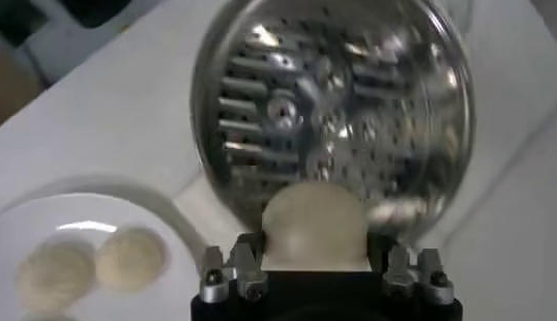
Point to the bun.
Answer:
(314,224)

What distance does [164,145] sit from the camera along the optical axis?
488mm

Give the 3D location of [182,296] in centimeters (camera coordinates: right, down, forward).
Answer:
(-13.5, 19.3, 48.8)

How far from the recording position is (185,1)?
0.490 metres

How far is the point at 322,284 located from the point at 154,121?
0.399 metres

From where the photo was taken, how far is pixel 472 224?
58.4 centimetres

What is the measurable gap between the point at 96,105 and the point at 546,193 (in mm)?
781

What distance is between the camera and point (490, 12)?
57.3 centimetres

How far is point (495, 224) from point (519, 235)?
0.044 metres

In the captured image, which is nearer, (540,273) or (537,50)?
(540,273)

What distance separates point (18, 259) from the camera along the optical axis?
0.461 m

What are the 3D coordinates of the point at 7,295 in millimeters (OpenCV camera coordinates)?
(-351, 176, 461)

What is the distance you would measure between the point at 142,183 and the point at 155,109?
0.348 feet

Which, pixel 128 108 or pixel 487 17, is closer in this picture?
pixel 128 108

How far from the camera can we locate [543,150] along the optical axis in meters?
0.606

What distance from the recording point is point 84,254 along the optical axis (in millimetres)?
473

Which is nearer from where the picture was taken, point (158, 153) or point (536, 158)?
point (158, 153)

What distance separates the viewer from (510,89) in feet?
1.929
